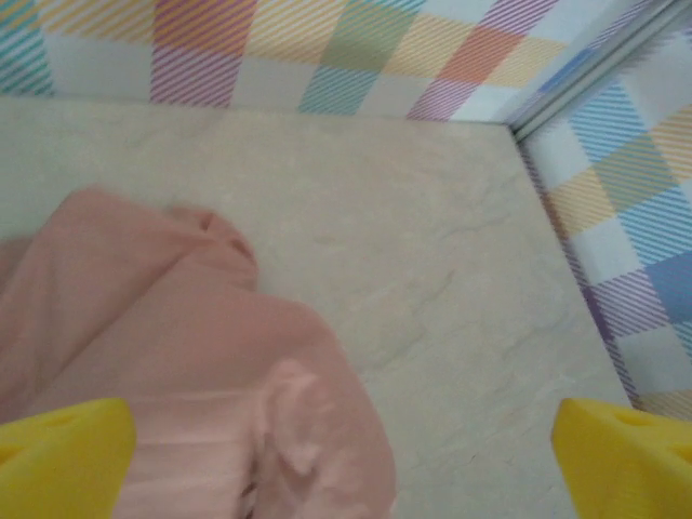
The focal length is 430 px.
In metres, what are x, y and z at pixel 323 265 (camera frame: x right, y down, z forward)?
(-0.018, 0.005, 0.478)

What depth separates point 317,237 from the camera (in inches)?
19.24

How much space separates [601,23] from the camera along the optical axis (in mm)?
558

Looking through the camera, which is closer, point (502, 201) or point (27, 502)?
point (27, 502)

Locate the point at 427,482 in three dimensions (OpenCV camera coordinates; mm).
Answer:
(90, 227, 432)

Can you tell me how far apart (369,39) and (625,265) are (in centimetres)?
50.3

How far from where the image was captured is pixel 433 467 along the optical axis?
44.1 centimetres

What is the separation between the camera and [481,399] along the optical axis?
0.50 m

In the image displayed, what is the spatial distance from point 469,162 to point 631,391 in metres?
0.43

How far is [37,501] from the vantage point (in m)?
0.07

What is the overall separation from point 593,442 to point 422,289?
1.464 ft

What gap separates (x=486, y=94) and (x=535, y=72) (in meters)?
0.07

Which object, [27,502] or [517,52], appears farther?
[517,52]

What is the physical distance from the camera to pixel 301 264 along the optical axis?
46.7 cm

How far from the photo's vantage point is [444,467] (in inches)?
17.59

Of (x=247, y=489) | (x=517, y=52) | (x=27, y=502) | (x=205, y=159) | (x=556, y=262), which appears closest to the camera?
(x=27, y=502)

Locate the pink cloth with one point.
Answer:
[163,357]

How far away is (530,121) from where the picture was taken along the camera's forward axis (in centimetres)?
71.9
